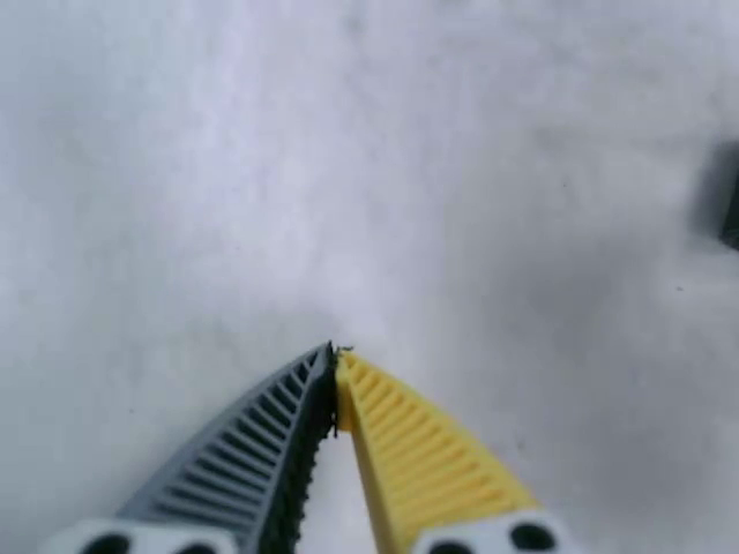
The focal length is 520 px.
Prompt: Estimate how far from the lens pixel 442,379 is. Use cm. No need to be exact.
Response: 14

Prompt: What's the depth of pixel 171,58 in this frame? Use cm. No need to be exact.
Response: 15

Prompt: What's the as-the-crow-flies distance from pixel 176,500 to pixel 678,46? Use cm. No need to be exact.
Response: 17

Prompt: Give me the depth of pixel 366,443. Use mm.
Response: 97

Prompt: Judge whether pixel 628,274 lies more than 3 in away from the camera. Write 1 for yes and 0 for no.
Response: 1

